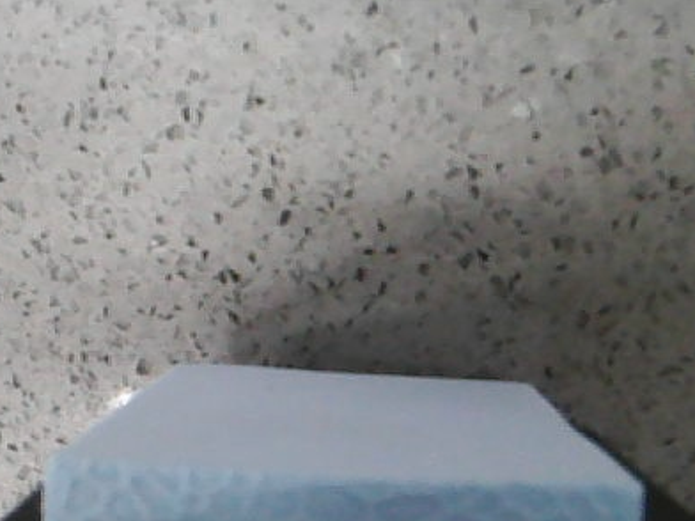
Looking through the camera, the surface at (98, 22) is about 6.3 in away.
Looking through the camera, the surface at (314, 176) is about 6.0 in away.
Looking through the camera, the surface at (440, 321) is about 6.0 in away.
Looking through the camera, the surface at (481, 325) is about 5.9 in away.
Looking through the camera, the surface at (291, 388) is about 5.2 in away.
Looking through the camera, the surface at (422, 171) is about 5.9 in away.
